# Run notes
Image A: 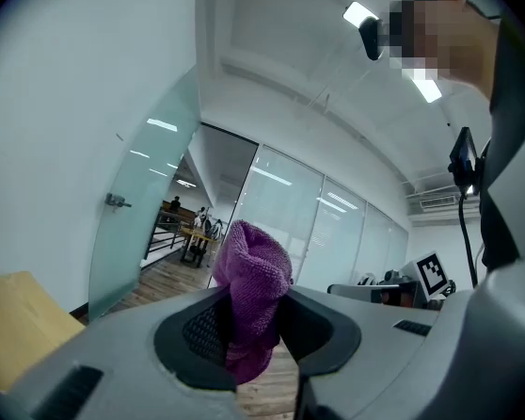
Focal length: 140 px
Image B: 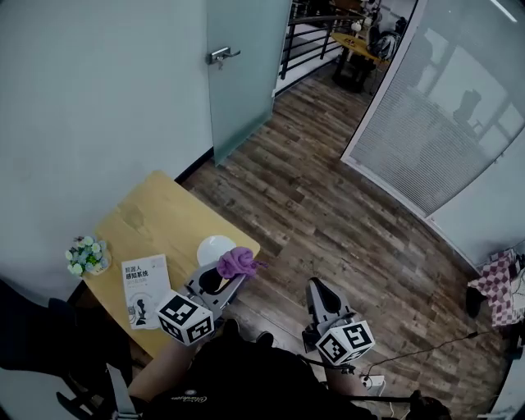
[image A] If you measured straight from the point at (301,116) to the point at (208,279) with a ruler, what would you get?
349 centimeters.
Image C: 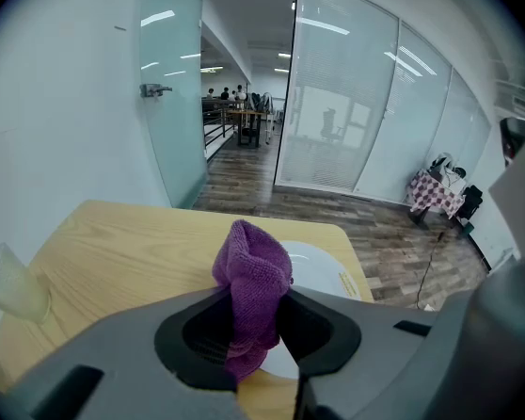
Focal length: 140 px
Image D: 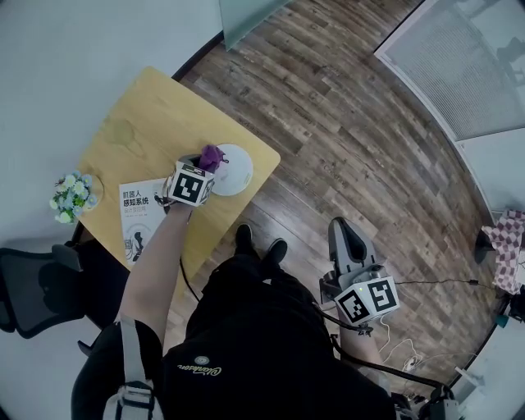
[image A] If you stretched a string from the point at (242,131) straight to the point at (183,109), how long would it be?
87 centimeters.
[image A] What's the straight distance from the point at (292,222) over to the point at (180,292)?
188 centimeters.
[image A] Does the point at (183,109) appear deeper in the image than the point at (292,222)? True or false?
False.
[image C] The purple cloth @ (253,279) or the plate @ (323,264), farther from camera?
The plate.
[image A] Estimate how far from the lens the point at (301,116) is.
218 centimeters.
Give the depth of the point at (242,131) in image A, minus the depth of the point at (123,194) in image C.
131 centimeters.
